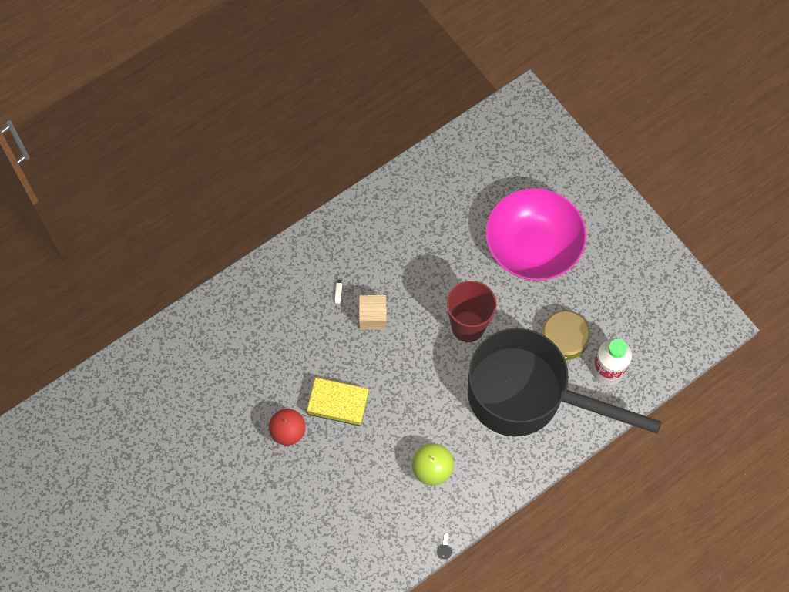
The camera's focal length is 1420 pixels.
1. When you look at this photo, can you tell me which of the two, the bowl at <535, 234> or the spot at pixel <610, 449>, is positioned farther away from the camera that took it? Tell me briefly.
The spot at pixel <610, 449>, I'd say.
2. Give me the depth of the sponge at <337, 401>. (Unit: feet) Tell me briefly.
It's about 8.1 feet away.
3. Quick one: depth of the bottle at <611, 361>, in feet? Tell me briefly.
8.0 feet or so.
4. Please tell me the depth of the spot at pixel <505, 17> as seen from the camera. (Unit: feet) Tell me briefly.
The spot at pixel <505, 17> sits about 12.2 feet away.
